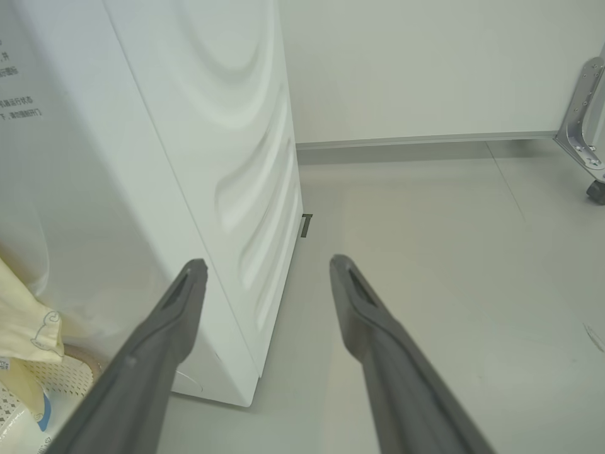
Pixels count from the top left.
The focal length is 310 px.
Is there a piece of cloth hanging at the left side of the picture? Yes, a pale yellow cloth hangs at the left side.
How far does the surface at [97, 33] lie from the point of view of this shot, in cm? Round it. 15
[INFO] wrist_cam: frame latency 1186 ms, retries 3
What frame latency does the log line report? 1186 ms
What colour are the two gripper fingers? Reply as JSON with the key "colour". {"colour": "grey"}
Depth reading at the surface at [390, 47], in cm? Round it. 63
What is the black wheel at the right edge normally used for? It lets the thing it is attached to roll across the floor.
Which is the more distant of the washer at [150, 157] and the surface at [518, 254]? surface at [518, 254]
